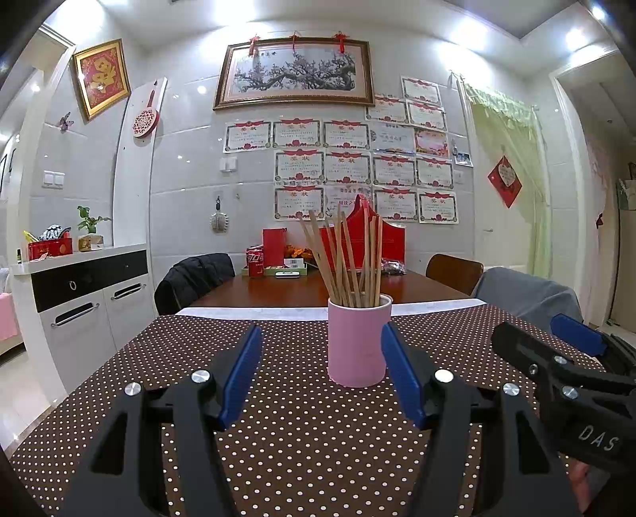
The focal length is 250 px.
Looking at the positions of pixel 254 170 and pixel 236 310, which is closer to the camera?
pixel 236 310

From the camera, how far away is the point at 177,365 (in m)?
0.31

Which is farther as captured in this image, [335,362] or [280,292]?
[280,292]

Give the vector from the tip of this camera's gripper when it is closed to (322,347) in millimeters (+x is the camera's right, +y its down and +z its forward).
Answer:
(4, 102, 270)

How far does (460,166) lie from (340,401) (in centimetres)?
160.3

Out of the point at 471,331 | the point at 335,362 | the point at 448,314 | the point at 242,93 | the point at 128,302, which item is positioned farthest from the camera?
the point at 242,93

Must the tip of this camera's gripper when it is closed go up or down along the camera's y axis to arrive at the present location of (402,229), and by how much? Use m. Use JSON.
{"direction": "up", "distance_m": 0.214}

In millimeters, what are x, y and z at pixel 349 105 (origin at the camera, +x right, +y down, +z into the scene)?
(172, -953, 1227)

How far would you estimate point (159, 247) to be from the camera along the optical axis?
1.29 m

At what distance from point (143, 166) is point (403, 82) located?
1778 millimetres

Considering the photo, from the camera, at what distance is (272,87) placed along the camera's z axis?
1.17 meters

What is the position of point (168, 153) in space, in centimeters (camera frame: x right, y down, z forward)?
(-95.5, -70.8, 120.6)

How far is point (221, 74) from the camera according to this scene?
1120mm

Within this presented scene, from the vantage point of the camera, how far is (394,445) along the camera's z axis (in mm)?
181

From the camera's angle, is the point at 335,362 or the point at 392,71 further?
the point at 392,71

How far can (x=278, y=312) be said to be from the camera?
561 millimetres

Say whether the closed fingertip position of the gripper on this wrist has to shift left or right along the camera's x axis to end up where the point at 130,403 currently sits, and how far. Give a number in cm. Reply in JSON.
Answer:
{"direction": "left", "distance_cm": 6.2}

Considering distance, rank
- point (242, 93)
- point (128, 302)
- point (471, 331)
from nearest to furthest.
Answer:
point (471, 331)
point (128, 302)
point (242, 93)

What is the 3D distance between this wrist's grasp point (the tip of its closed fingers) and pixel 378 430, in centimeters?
16.4

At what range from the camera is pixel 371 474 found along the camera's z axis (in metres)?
0.15

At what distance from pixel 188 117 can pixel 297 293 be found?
4.419 feet

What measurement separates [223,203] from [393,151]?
102.4 cm

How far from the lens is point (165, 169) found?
1221 mm

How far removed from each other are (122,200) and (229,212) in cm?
82.9

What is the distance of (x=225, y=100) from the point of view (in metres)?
1.17

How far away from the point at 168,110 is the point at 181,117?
0.14 metres

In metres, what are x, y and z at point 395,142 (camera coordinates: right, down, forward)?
(0.448, -0.736, 1.273)
